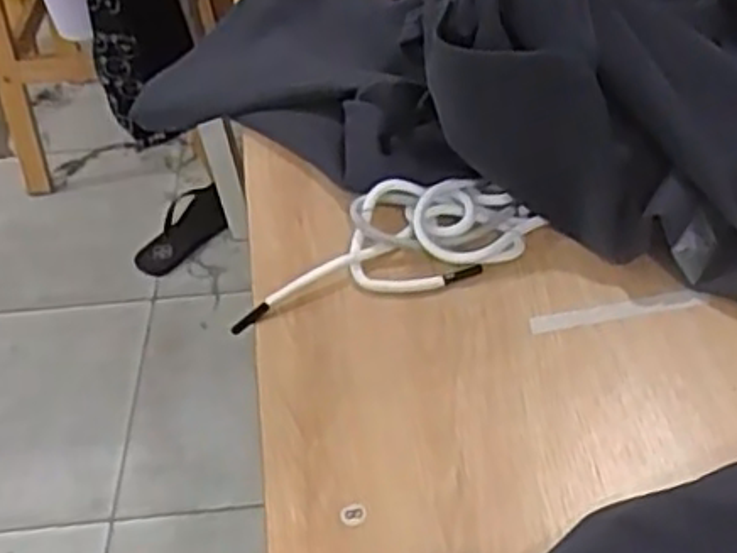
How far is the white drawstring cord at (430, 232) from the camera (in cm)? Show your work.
Endpoints: (239, 319), (522, 256)
Real span ≈ 16.2 cm
Apparent span = √((522 - 239)² + (319 - 256)²) = 290 px
Focal length ≈ 950 px
Distance from the camera = focal length × real span / apparent span = 950 × 16.2 / 290 = 53.1 cm
